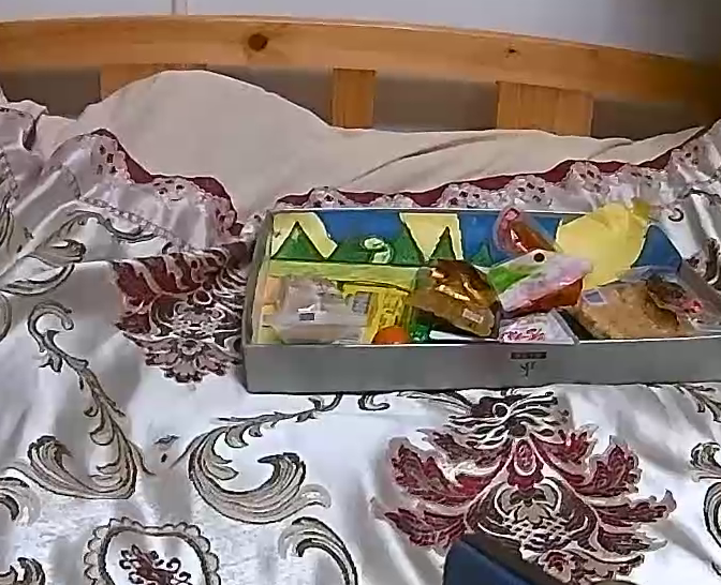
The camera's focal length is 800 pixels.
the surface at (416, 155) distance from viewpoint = 32.4 inches
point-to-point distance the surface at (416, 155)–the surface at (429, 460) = 18.3 inches
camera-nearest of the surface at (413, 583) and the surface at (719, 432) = the surface at (413, 583)
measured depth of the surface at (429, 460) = 16.4 inches
